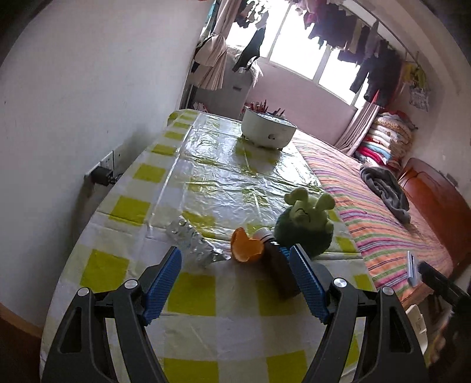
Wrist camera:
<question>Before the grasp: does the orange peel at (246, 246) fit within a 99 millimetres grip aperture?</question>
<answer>yes</answer>
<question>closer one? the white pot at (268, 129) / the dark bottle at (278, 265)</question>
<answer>It's the dark bottle.</answer>
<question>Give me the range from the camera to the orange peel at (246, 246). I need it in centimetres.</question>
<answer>23.4 centimetres or so.</answer>
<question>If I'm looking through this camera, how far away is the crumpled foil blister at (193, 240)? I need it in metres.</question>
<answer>Roughly 0.229 metres.</answer>
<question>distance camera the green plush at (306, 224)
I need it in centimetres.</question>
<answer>24.9 centimetres.</answer>
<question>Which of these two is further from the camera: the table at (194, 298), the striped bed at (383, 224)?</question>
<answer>Farther: the striped bed</answer>
